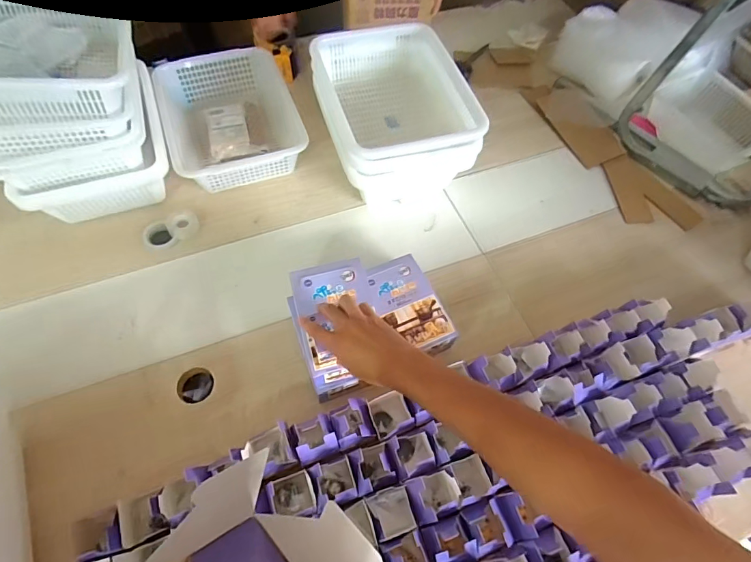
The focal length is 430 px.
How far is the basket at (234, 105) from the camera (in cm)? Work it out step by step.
Opposite edges: (163, 134), (294, 101)
Real size ≈ 29.5 cm
Apparent size = √((294 − 163)² + (134 − 101)²) = 135 px
Depth = focal length × real size ÷ apparent size = 430 × 29.5 ÷ 135 = 94.0 cm
